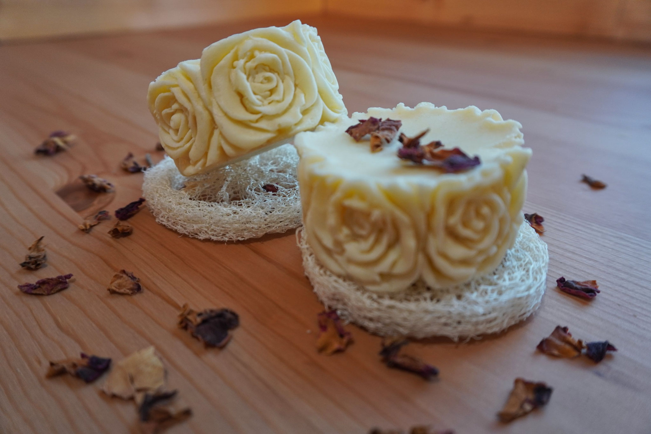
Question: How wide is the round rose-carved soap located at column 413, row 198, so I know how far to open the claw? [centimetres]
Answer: 7.1cm

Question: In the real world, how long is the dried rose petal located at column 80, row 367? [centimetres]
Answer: 2.0cm

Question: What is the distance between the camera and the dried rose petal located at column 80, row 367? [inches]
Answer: 9.6in

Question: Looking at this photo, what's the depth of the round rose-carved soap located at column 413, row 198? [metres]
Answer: 0.233m

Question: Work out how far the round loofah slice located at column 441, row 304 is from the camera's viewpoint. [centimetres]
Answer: 24.7cm

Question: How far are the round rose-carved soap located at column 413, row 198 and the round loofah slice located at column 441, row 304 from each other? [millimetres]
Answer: 39mm

